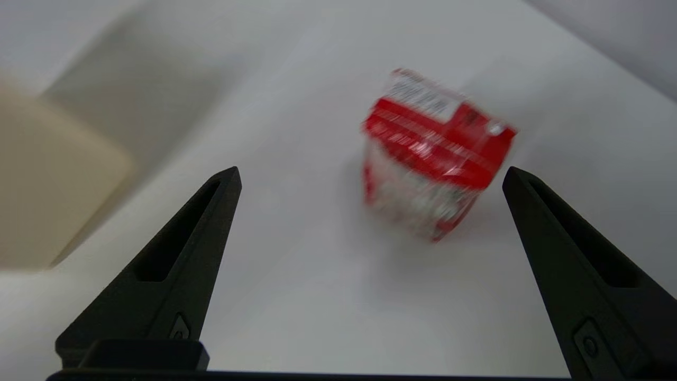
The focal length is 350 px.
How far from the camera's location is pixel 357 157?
1.000ft

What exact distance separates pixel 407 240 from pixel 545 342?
0.130 m

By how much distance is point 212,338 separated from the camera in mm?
252

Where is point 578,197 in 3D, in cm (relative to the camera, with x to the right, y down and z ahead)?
(24.4, -0.5, 29.2)

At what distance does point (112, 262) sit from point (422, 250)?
0.246m

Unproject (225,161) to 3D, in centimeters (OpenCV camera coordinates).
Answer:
(-7.1, -3.5, 29.5)

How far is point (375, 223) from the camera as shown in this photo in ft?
0.934

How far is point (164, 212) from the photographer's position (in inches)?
10.75

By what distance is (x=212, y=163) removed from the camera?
0.962 feet

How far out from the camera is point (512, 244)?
279 millimetres

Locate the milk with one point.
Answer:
(433, 159)

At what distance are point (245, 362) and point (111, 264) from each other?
0.126 m

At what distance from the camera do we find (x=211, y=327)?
0.255 m

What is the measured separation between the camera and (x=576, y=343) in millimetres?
83
